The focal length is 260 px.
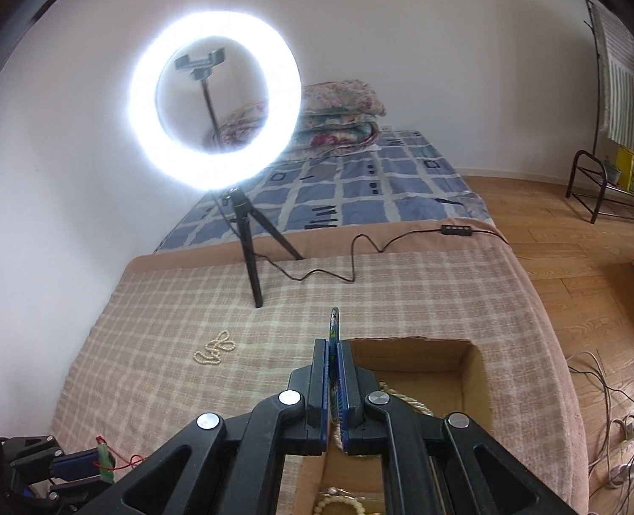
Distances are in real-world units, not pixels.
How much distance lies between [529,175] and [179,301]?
207.9cm

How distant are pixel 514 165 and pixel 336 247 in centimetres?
163.9

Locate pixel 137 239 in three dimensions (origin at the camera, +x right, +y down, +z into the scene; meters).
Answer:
(-0.574, -0.069, 0.688)

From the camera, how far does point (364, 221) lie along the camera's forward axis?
0.610m

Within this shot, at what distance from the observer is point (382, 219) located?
23.83 inches

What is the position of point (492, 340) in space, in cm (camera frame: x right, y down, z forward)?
(24.3, 11.1, 28.8)

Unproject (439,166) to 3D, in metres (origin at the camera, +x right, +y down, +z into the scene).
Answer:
(0.445, -0.342, 0.842)

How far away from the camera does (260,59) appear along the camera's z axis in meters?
0.233

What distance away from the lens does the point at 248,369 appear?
34.2 cm

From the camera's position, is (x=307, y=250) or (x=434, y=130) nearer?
(x=307, y=250)

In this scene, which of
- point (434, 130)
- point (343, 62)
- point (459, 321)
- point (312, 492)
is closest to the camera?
point (312, 492)

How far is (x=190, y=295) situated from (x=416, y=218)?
1.760 ft

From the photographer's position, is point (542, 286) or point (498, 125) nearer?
point (542, 286)

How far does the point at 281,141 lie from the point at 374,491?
0.424 metres

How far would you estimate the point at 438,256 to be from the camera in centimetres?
44.3

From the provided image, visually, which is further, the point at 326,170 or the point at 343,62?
the point at 343,62

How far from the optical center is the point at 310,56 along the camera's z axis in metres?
1.156

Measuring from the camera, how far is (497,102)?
42.83 inches

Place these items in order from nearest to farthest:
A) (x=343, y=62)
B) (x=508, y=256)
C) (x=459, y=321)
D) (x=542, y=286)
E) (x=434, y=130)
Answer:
(x=459, y=321) < (x=508, y=256) < (x=542, y=286) < (x=343, y=62) < (x=434, y=130)

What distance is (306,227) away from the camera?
25.20 inches

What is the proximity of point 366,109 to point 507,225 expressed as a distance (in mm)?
838

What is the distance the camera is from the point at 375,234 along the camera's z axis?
0.532 m

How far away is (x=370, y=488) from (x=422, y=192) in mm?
702
